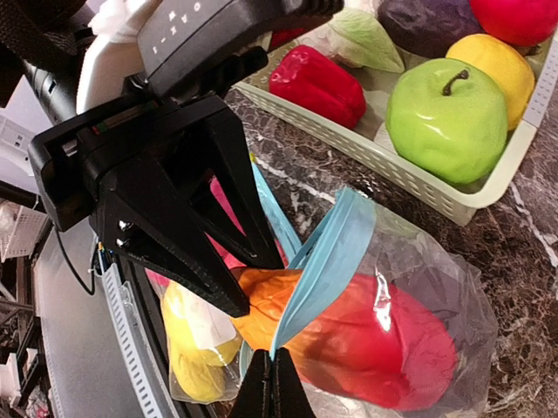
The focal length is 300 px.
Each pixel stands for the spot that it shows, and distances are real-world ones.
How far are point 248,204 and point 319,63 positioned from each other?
174mm

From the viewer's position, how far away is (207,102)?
0.122 m

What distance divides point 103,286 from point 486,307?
1.680 ft

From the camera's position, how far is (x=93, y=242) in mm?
492

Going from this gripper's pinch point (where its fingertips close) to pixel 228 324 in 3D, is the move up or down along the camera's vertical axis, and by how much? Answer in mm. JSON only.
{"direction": "down", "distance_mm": 31}

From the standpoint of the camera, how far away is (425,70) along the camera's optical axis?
0.472 feet

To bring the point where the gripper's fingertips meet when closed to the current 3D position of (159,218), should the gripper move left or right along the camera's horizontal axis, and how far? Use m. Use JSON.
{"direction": "left", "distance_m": 0.039}

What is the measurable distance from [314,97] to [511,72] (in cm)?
15.9

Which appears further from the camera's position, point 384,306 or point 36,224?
point 36,224

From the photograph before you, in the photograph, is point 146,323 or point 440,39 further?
point 146,323

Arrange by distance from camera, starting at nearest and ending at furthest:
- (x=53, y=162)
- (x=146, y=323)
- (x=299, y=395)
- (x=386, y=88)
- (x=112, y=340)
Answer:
(x=299, y=395) → (x=53, y=162) → (x=386, y=88) → (x=146, y=323) → (x=112, y=340)

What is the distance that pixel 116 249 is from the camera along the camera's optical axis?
0.131 meters

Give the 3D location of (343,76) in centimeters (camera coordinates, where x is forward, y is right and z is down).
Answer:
(23.3, 6.2, -11.4)

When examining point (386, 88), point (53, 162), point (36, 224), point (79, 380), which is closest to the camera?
point (53, 162)

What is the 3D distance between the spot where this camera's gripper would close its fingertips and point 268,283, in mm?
37

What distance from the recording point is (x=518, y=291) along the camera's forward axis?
15.9 centimetres

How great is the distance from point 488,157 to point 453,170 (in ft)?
0.069

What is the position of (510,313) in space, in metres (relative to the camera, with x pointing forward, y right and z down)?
(0.158, 0.173, 0.074)

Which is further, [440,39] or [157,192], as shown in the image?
[440,39]

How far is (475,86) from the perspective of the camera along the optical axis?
121mm

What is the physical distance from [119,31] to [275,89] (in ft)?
0.663

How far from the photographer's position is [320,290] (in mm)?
93

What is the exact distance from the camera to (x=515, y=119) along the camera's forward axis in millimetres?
145

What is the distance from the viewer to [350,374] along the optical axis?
0.313 feet

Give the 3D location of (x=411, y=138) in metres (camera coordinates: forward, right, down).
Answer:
(0.143, 0.075, -0.037)

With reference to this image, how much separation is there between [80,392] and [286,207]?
0.514 metres

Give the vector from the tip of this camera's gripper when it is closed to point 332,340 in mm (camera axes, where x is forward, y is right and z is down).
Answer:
(6, 22, -5)
